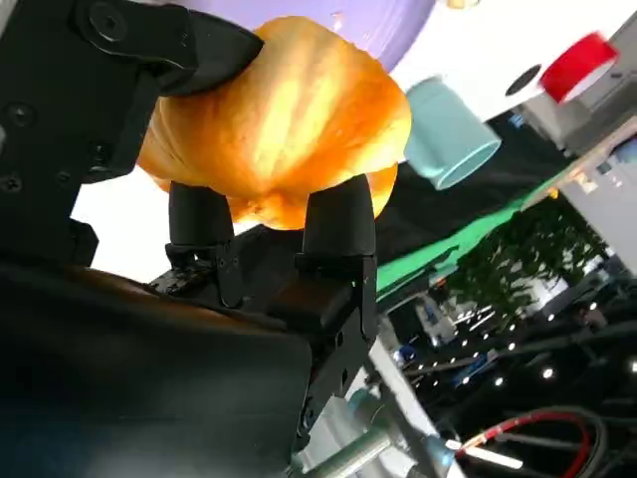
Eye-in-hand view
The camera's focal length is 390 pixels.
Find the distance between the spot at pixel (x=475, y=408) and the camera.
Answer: 545 cm
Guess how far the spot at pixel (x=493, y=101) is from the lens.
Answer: 57 cm
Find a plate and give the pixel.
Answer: (x=373, y=18)
